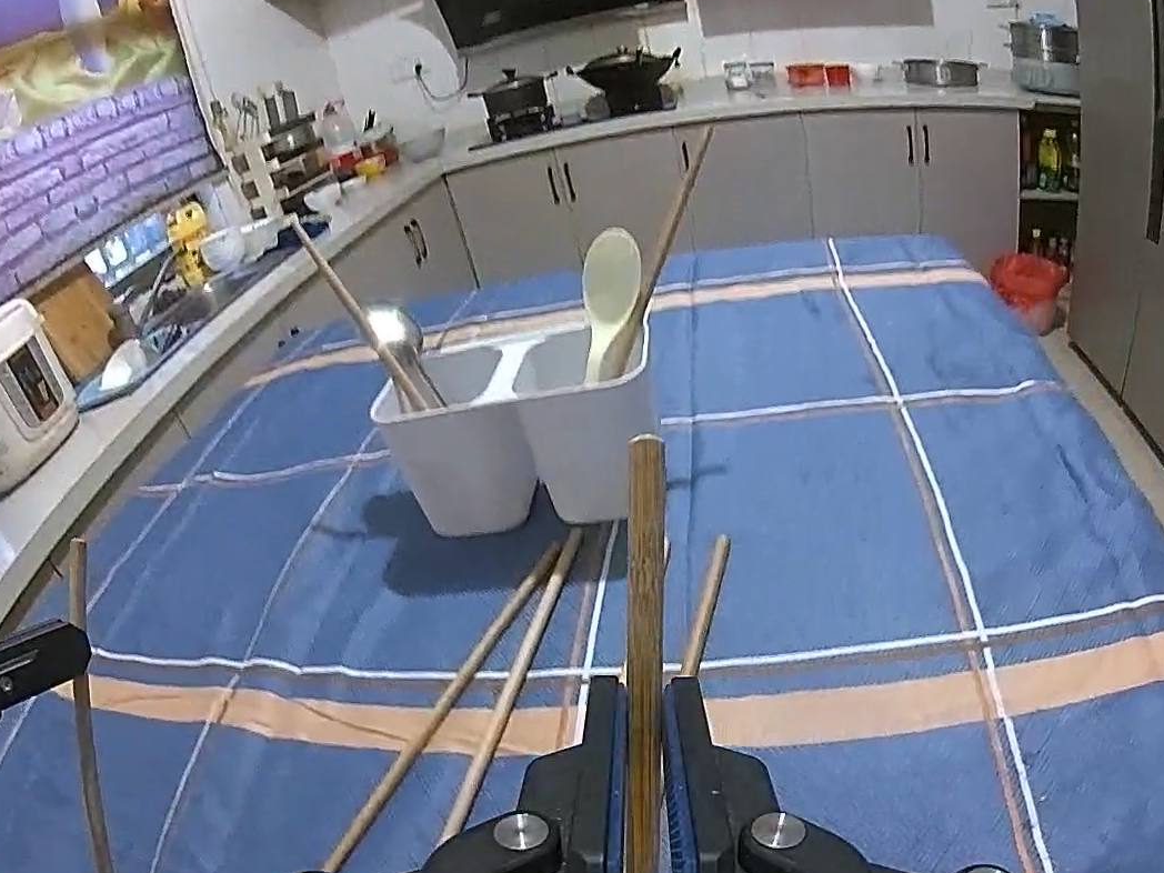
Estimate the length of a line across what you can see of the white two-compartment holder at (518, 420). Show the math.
Real size ~ 14.6 cm
Opposite edges: (387, 444), (656, 413)
Size in the image = sqrt((656 - 387)**2 + (444 - 413)**2) = 271 px
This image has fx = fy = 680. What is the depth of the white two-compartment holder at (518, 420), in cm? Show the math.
Depth = focal length * real size / size in the image = 680 * 14.6 / 271 = 36.6 cm
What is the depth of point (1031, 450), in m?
0.36
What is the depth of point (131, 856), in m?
0.26
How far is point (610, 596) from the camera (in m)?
0.35
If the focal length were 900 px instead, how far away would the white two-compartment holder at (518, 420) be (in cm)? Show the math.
Depth = focal length * real size / size in the image = 900 * 14.6 / 271 = 48.5 cm
